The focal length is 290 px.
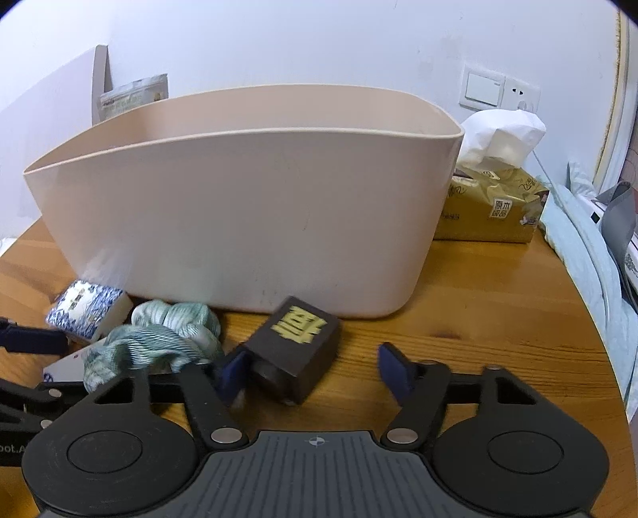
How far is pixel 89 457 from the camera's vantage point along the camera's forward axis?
0.128 feet

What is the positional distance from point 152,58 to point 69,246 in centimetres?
58.3

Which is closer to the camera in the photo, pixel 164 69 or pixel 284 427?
pixel 284 427

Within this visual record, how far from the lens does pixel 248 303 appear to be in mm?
170

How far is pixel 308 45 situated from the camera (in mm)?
424

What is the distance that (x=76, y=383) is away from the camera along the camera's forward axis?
112mm

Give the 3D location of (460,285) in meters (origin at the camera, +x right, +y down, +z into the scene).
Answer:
(0.111, 0.004, 0.210)

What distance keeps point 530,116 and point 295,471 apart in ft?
1.066

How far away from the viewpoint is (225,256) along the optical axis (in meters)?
0.143

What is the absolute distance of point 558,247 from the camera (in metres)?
0.242

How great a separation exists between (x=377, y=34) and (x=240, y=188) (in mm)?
509

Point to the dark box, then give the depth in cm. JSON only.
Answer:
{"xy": [297, 355], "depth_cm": 13.1}

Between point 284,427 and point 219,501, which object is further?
point 284,427

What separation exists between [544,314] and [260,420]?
0.717 ft

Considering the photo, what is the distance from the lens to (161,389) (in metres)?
0.081

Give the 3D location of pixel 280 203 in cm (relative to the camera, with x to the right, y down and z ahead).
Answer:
(-1.4, -3.1, 11.7)

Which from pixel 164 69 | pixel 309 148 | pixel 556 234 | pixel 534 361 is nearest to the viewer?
pixel 309 148

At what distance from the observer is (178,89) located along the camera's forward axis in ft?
1.648
